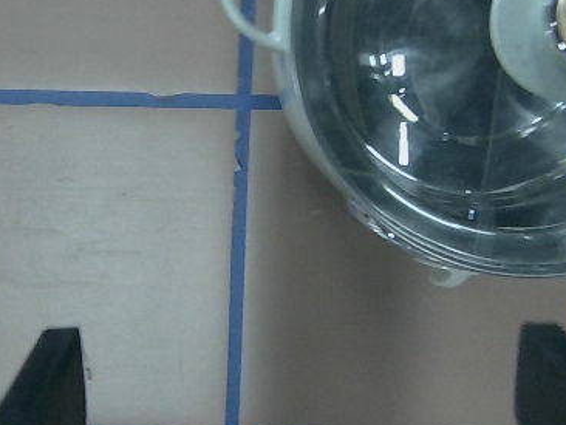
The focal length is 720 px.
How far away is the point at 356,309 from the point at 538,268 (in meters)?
0.15

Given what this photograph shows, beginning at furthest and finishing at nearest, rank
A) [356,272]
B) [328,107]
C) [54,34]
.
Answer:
[356,272], [54,34], [328,107]

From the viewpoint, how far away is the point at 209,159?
462 mm

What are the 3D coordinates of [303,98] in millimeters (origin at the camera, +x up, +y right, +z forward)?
(55, 10, 343)

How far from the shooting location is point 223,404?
1.593ft

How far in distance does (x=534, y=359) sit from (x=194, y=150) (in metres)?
0.35

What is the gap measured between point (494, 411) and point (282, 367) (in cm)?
14.6

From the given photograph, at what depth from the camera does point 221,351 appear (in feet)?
1.58

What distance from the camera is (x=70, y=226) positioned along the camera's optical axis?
1.519 ft

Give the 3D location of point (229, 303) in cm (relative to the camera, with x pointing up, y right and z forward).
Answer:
(-6.0, -3.6, 47.6)

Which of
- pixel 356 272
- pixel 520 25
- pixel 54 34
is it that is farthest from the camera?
pixel 356 272

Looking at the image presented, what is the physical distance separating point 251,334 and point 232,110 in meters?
0.15

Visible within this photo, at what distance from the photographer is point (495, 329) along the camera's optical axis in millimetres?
491

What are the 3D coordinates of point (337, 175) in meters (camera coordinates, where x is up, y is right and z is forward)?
(0.018, 0.027, 0.350)

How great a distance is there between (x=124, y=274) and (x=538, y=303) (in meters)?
0.28

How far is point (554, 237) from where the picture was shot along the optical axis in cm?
36.2

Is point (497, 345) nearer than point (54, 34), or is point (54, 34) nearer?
point (54, 34)

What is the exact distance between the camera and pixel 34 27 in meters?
0.44

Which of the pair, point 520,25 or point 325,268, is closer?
point 520,25

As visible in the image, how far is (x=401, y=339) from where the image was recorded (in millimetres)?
487

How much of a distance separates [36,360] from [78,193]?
1.137 ft

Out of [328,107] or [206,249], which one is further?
[206,249]

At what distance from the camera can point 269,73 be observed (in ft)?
1.49
